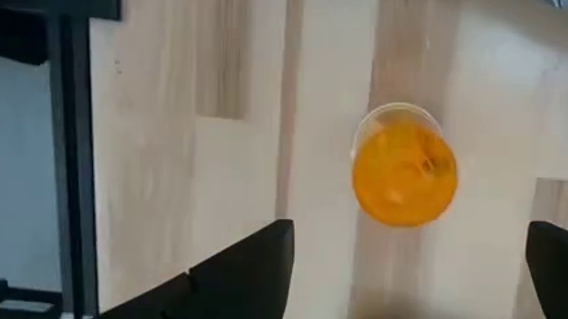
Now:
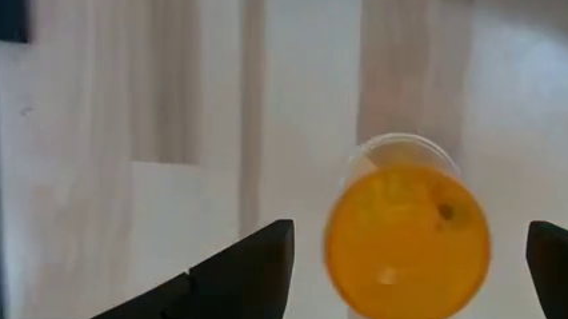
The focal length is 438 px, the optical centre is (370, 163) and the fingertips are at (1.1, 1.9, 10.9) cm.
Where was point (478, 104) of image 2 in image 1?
[459, 82]
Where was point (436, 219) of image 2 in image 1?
[425, 167]
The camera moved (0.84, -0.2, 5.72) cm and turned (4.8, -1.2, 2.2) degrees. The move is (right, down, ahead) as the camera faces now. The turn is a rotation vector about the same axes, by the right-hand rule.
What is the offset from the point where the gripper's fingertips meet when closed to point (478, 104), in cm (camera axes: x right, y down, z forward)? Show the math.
Same point in image 1: (459, 82)
Lens distortion: small, but the point shifts too little to triangulate reliably
Estimated depth: about 15.7 cm
Right of the camera = (x - centre x) * depth / focal length = (478 - 370) * 15.7 / 438 = 3.9 cm
Down from the camera = (y - centre y) * depth / focal length = (104 - 163) * 15.7 / 438 = -2.1 cm
Offset = (right, down, depth) - fingertips = (3.9, -2.1, 15.7) - (1.1, 1.9, 10.9) = (2.8, -4.0, 4.8) cm
Between the fingers? no
